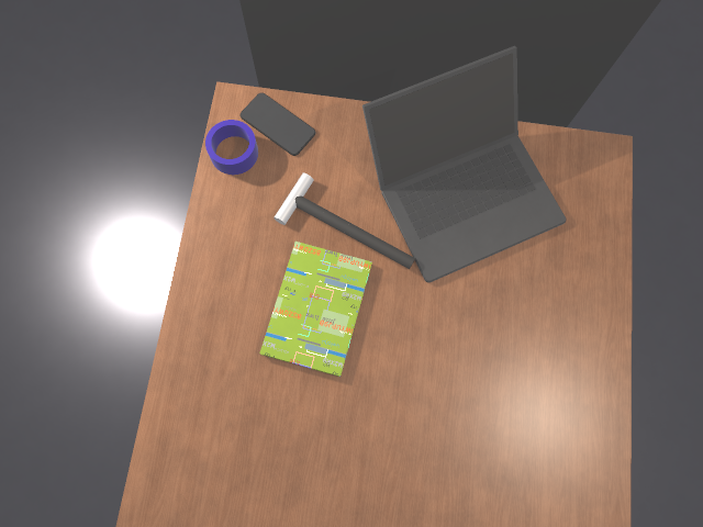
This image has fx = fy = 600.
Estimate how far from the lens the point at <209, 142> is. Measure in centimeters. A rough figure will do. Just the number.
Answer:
119
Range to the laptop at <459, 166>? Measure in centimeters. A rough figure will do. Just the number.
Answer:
123
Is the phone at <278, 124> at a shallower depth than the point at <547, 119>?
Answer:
Yes
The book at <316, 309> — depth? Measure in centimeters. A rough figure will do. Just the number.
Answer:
114
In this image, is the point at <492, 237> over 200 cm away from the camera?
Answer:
No
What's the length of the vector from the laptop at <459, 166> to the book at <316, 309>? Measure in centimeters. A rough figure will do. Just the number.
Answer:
42
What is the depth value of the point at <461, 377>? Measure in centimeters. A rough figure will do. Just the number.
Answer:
112
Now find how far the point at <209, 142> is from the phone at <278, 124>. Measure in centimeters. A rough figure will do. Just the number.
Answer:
15
